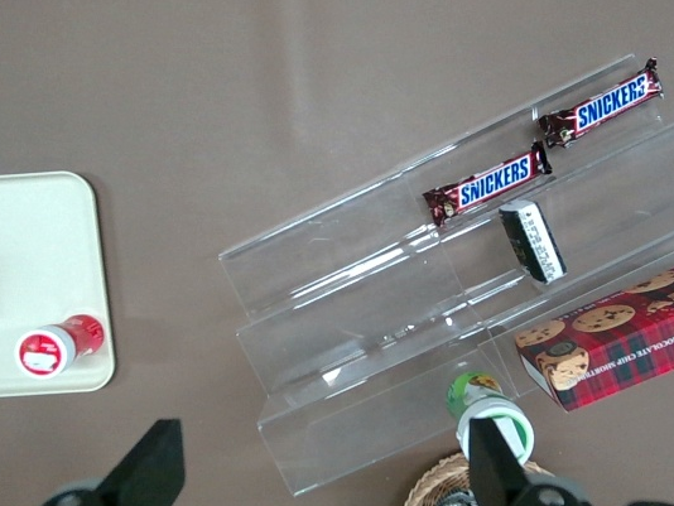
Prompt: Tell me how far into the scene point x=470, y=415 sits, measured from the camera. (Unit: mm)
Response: 354 mm

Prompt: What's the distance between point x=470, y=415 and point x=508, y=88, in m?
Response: 0.373 m

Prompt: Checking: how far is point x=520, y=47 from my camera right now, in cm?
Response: 54.8 cm

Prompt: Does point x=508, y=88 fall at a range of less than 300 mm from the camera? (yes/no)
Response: No

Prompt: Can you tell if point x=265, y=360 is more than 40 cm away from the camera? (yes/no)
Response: Yes

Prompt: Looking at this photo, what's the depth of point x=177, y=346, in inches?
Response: 23.8 in

